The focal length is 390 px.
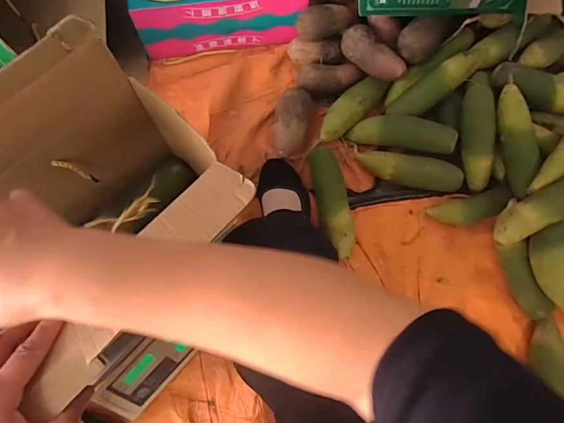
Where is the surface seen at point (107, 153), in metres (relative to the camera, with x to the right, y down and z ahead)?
(-0.207, -0.069, 0.469)

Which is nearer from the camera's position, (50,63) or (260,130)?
(50,63)

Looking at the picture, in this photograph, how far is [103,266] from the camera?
20.6cm

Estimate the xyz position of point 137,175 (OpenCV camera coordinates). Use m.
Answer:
(-0.191, -0.048, 0.522)

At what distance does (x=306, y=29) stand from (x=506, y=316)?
2.137 ft

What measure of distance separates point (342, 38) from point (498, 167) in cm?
39.1

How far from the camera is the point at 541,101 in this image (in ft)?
2.375

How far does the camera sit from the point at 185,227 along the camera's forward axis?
329 millimetres

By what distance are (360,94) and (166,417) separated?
677 mm

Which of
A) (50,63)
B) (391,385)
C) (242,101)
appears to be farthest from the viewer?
(242,101)

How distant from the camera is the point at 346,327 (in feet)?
0.729

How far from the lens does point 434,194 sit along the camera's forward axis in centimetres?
76.5

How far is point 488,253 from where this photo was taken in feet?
2.467

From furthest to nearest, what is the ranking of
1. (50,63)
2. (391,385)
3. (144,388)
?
(144,388), (50,63), (391,385)

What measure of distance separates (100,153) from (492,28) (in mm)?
752

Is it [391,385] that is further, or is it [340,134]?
[340,134]

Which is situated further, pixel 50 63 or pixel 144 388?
pixel 144 388

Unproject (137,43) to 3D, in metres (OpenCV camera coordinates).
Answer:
(-0.297, -0.348, 0.810)

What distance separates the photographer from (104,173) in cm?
48.2

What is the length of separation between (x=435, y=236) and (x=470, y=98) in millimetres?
263

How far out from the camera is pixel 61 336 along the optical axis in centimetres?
31.3

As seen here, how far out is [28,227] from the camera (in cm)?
22.9

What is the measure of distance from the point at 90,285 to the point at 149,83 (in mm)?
740
